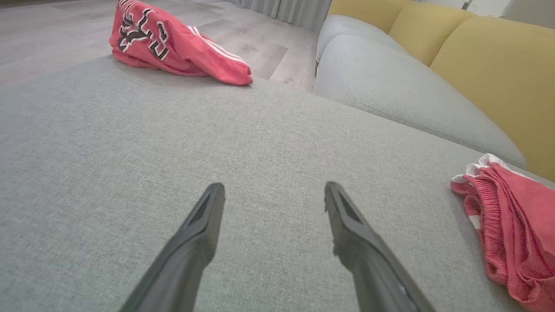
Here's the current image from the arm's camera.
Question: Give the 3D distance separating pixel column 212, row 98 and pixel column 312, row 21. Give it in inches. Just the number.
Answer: 144.6

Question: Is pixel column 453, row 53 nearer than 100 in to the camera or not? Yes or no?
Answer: yes

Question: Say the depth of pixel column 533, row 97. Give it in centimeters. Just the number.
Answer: 77.8

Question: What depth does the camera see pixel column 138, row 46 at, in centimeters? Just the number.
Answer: 33.1

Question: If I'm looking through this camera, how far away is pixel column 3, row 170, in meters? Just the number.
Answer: 0.175

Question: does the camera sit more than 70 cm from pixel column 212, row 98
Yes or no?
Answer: no

